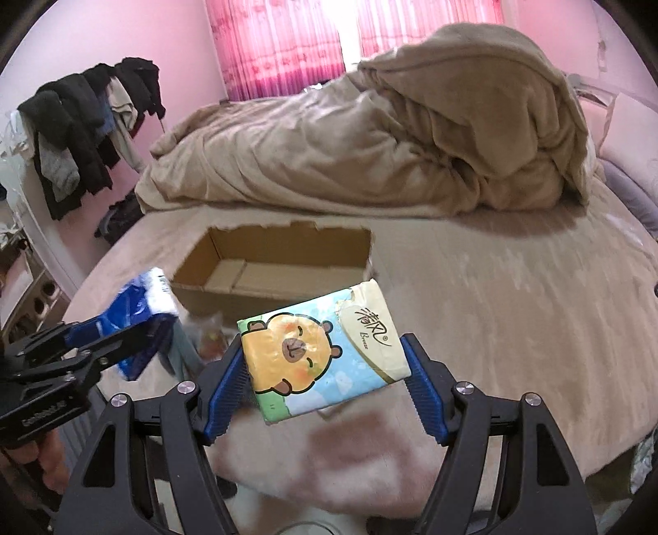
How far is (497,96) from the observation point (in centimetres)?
23.1

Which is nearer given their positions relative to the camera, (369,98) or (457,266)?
(457,266)

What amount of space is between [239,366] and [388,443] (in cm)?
18.8

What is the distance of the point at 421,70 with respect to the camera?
0.914 ft

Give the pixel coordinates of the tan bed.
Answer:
(514, 296)

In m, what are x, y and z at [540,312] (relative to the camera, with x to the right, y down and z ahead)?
(0.293, 0.057, 0.250)

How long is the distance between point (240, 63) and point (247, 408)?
10.327ft

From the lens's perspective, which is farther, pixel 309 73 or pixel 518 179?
pixel 309 73

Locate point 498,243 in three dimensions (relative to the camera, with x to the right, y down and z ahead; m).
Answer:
(0.297, -0.045, 0.359)

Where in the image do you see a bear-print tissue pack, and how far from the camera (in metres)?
[325,354], 0.092 metres

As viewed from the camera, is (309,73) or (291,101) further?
(309,73)

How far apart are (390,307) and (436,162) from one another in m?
0.310

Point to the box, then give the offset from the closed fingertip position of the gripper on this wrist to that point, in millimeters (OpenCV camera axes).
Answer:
[272,263], offset (-82, -46, 253)

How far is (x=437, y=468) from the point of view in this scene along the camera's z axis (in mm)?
166

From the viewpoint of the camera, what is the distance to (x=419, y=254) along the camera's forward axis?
36.9 cm

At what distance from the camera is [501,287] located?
294 millimetres

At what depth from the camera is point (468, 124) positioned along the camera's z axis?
0.306m

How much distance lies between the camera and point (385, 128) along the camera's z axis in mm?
398

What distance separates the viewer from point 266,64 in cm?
202.3

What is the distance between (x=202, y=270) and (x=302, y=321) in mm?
318
